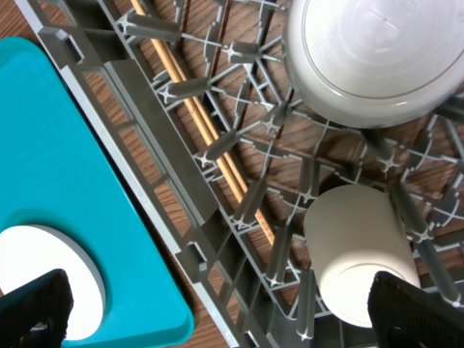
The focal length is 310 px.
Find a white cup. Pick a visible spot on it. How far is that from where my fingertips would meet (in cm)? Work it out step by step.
Where the fingertips would meet: pixel (217, 287), depth ≈ 9.5 cm
White cup: pixel (355, 236), depth ≈ 19.1 cm
Forward = object depth - fingertip depth = 19.1 - 9.5 = 9.6 cm
Right of the fingertips ≈ 8.4 cm
Down from the fingertips ≈ 0.4 cm
Total distance = √(forward² + right² + down²) = √(9.6² + 8.4² + 0.4²) = 12.8 cm
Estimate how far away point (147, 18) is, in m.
0.228
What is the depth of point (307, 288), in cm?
28.9
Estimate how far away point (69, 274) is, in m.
0.425
